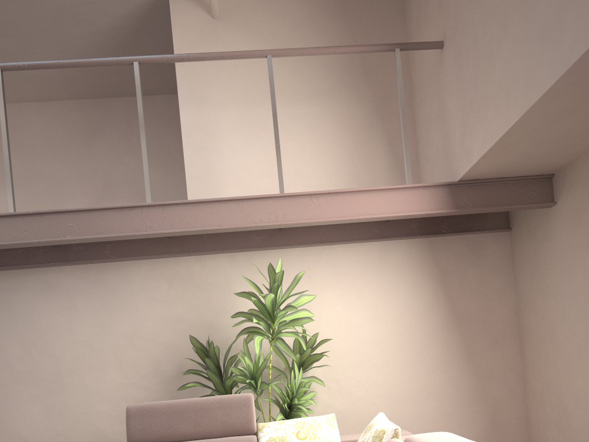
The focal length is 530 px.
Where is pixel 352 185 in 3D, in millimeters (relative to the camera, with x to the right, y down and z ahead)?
(477, -281, 4615)

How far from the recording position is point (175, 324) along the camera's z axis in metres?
4.16

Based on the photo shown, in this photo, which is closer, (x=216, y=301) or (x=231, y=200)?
(x=231, y=200)

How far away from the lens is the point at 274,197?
3.70m

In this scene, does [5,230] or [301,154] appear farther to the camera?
[301,154]

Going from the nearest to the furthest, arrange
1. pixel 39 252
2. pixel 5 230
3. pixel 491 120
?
pixel 491 120 < pixel 5 230 < pixel 39 252

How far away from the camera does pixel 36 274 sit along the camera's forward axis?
13.8 feet

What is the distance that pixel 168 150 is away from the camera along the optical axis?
645 centimetres

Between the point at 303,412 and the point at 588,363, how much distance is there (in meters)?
1.94

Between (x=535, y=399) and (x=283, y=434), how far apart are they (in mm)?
2192

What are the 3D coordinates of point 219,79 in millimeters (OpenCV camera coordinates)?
(-600, -1105, 4795)

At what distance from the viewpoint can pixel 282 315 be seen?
12.0ft

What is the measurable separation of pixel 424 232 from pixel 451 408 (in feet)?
4.76

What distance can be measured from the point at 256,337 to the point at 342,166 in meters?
1.80

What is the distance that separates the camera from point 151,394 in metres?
4.00

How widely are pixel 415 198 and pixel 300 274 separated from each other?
3.06 feet

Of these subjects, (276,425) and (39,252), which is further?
(39,252)

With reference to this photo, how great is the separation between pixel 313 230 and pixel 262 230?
40cm

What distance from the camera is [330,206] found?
12.2ft

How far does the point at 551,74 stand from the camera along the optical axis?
260 centimetres

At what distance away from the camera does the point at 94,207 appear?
142 inches

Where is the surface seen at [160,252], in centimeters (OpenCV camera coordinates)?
(-105, 25, 429)

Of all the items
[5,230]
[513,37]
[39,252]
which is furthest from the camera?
[39,252]
